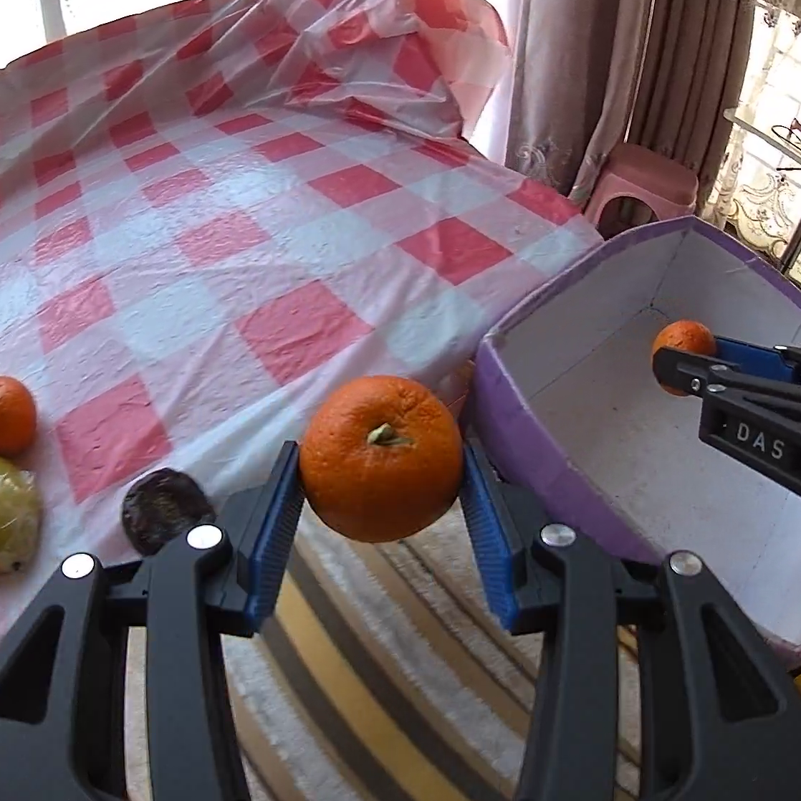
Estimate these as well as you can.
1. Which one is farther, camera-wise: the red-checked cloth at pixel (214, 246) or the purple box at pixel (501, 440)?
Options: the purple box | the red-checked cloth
the red-checked cloth
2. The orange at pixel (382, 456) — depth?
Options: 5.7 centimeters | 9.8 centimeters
9.8 centimeters
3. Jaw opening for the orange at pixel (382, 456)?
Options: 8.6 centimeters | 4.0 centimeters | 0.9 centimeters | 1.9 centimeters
4.0 centimeters
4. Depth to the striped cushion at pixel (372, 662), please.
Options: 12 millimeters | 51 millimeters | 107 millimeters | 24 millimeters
107 millimeters
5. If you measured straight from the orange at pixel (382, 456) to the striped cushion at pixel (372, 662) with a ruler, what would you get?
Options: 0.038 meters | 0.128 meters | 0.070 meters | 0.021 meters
0.070 meters
